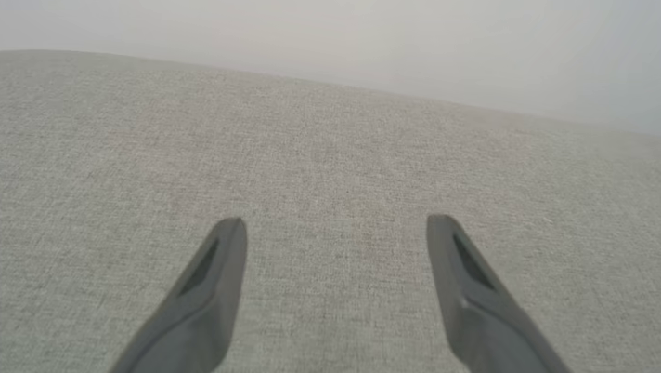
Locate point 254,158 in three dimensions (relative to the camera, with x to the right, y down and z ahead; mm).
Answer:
(-46, -17, 276)

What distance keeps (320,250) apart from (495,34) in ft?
1.48

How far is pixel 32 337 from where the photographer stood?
17.8 cm

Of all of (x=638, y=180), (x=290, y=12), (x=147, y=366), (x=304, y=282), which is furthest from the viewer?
(x=290, y=12)

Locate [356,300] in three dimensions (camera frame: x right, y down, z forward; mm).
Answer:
(11, 50, 203)

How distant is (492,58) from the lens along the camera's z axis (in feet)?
1.88

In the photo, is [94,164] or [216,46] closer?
[94,164]

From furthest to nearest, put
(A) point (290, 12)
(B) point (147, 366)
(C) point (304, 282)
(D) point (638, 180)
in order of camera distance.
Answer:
(A) point (290, 12), (D) point (638, 180), (C) point (304, 282), (B) point (147, 366)

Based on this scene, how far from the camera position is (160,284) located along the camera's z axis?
0.20m

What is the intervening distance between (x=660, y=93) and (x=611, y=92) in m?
0.07

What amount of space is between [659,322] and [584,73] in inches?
18.34

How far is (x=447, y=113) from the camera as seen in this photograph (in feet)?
1.18

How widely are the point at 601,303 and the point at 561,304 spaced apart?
0.070 feet

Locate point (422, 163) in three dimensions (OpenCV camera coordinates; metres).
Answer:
(0.060, -0.015, 0.292)

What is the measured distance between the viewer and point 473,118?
357 mm

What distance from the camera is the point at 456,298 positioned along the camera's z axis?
0.08m

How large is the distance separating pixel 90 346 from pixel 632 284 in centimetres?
25.1

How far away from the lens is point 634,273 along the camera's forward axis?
0.767ft

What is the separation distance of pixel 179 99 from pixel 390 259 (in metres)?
0.20

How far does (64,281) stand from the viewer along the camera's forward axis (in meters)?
0.20

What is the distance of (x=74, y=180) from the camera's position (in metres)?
0.25

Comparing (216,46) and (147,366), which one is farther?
(216,46)

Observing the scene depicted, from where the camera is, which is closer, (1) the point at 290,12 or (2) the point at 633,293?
(2) the point at 633,293
